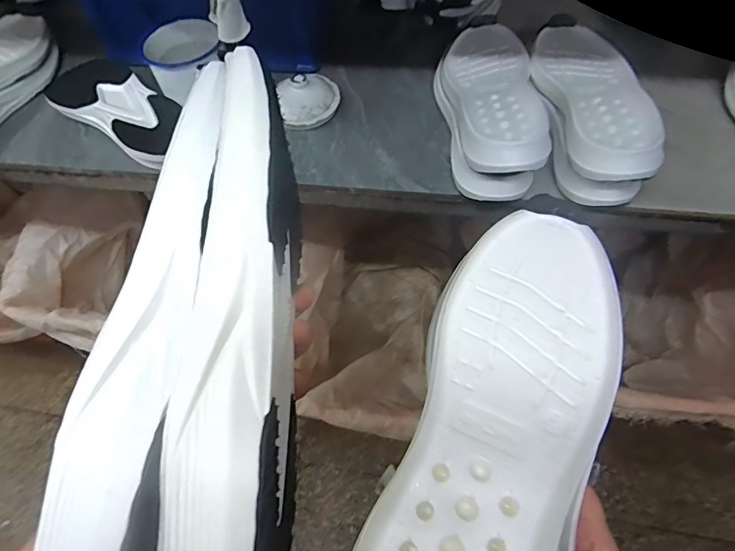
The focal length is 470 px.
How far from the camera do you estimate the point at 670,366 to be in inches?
42.75

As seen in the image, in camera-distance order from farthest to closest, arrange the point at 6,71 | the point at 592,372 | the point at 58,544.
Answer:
the point at 6,71 → the point at 592,372 → the point at 58,544

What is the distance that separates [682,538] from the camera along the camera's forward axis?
46.42 inches

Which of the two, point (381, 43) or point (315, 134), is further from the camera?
point (381, 43)

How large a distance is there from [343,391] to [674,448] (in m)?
1.02

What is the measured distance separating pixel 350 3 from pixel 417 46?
150mm

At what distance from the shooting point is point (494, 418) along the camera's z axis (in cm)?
27.5

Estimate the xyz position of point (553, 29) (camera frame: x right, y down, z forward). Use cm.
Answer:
(25.4, -33.7, 64.9)

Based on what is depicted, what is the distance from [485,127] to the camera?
52.7 cm

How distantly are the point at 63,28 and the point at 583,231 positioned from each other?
928 mm

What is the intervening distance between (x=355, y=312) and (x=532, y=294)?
957 mm

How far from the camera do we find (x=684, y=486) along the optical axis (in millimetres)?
1273

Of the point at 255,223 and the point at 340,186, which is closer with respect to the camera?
the point at 255,223

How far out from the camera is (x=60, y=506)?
0.18m

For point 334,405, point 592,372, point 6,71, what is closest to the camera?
point 592,372

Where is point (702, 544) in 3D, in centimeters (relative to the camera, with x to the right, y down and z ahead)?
(82.9, 66.5, 117.3)

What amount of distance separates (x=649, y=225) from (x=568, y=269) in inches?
13.31

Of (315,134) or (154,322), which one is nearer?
(154,322)

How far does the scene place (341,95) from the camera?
665 millimetres

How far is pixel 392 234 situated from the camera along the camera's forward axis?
1193 millimetres

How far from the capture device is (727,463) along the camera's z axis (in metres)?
1.31

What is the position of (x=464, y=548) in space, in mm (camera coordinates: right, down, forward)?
(49, 138, 239)

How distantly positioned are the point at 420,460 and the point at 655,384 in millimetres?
1042
